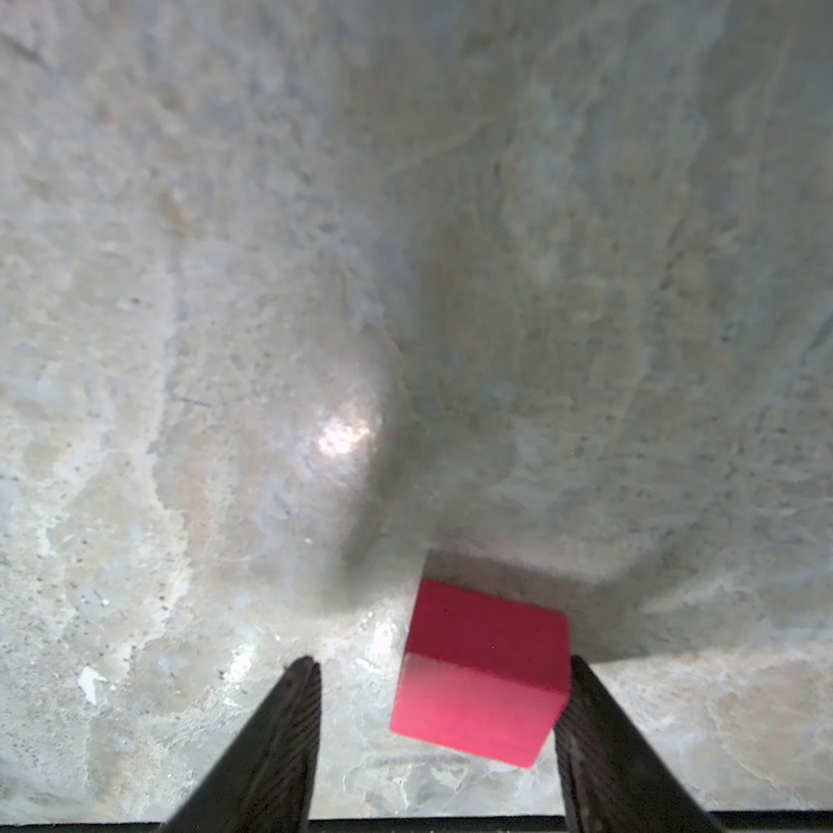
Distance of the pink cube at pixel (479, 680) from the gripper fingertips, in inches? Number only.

0.5

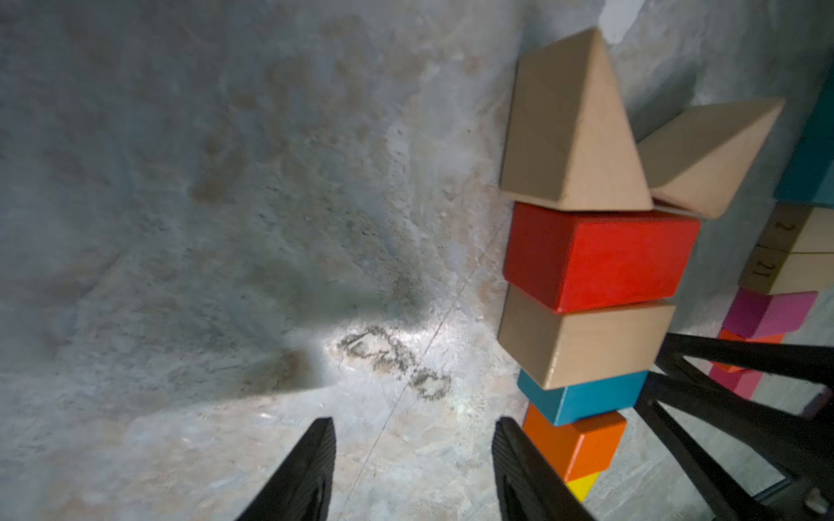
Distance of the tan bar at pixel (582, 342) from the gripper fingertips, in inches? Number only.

2.6

